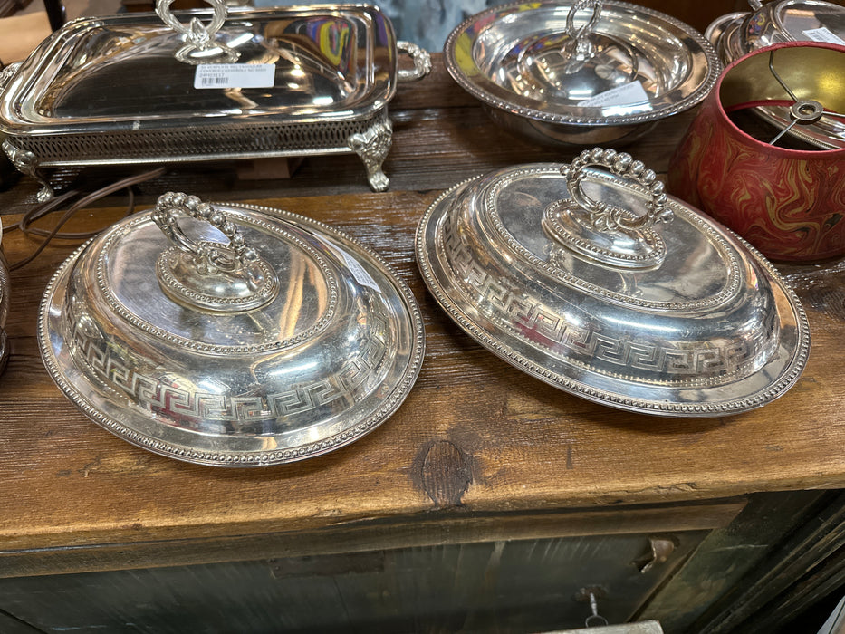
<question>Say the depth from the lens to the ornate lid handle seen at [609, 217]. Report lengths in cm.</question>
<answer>55.2 cm</answer>
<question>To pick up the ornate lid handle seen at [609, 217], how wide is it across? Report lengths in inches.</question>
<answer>3.0 in</answer>
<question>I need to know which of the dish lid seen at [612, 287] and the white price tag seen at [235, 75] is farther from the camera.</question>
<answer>the white price tag</answer>
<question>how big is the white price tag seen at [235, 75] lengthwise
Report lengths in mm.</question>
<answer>70 mm</answer>
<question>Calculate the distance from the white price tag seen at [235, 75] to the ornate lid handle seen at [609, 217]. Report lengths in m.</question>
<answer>0.348 m</answer>
